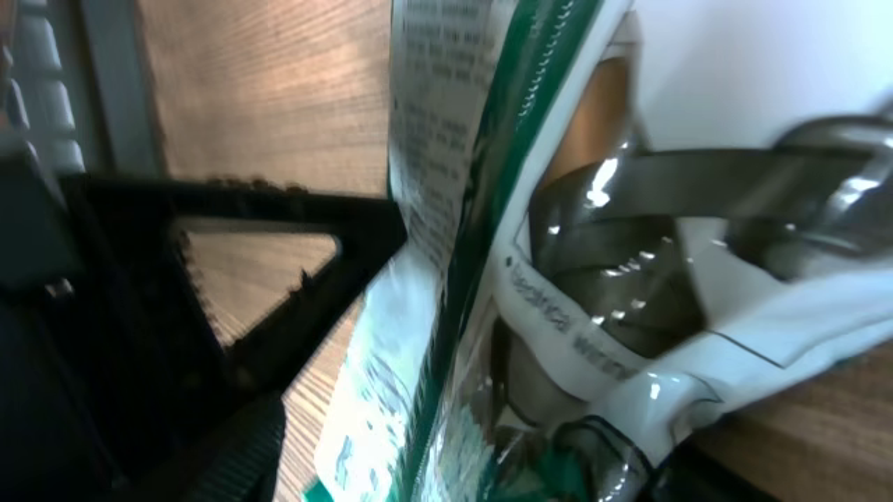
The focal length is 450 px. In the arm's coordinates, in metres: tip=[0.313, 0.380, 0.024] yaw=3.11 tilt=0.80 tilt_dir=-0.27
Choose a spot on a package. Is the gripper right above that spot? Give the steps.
Package: pixel (639, 272)
Spot straight below the gripper: (493, 384)
Error right in the image ≈ 0.029 m
Error up in the image ≈ 0.034 m
Image right, in the arm's axes = (cos(yaw), sin(yaw)) = (cos(3.11), sin(3.11)) = (-1.000, 0.032)
Image up, in the arm's axes = (-sin(yaw), cos(yaw)) = (-0.032, -1.000)
Move = error right × image right + error up × image up = 0.029 × (-1.000, 0.032) + 0.034 × (-0.032, -1.000) = (-0.030, -0.033) m
Goal = tip + move = (0.313, 0.380) + (-0.030, -0.033) = (0.283, 0.347) m
Length of the move = √((-0.030)² + (-0.033)²) = 0.045 m
Lined up (within 0.02 m)? 0.045 ≥ 0.02, so no
